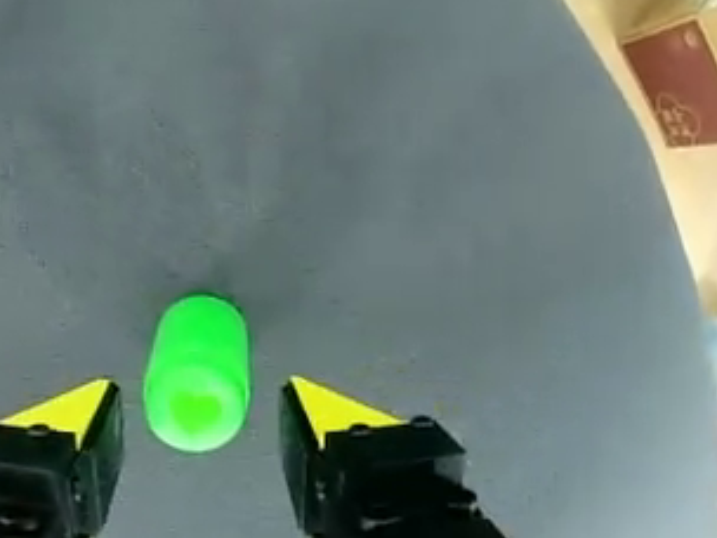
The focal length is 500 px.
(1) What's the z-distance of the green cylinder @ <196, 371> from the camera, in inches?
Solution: I'd estimate 4.2in.
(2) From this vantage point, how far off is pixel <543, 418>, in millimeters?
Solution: Roughly 191mm from the viewpoint.
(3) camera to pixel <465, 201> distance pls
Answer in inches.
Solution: About 6.5in.
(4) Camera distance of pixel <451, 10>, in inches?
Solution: Around 6.0in.
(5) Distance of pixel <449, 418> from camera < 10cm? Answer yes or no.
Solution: No.
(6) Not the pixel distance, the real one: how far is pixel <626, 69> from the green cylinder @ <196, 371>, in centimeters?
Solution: I'd say 127.8cm.
